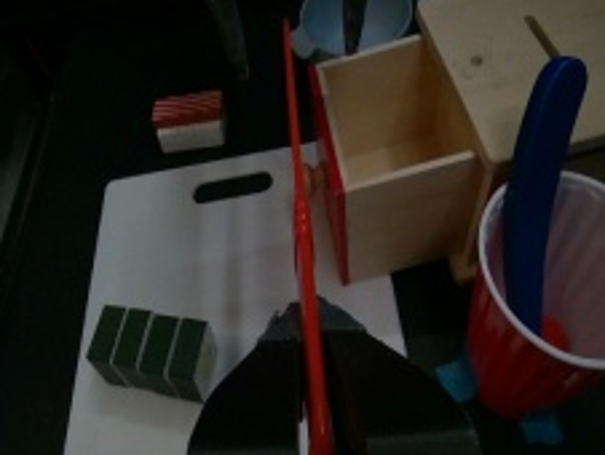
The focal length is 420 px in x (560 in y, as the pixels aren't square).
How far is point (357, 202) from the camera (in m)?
0.296
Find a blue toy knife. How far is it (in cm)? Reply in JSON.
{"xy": [542, 145], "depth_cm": 22.9}
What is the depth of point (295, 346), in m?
0.107
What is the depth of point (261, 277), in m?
0.379
